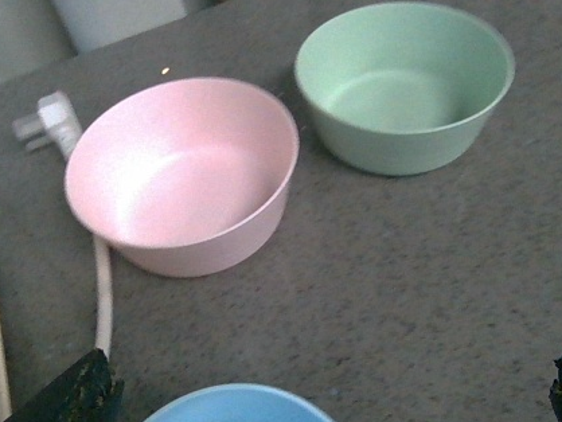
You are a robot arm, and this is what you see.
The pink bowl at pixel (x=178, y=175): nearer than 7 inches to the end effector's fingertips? No
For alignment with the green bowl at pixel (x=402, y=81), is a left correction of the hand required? No
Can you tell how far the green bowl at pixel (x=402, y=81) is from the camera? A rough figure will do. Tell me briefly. Around 14 inches.
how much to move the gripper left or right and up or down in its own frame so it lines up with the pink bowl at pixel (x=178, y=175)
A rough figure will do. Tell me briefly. Move 3 inches left and 2 inches down.
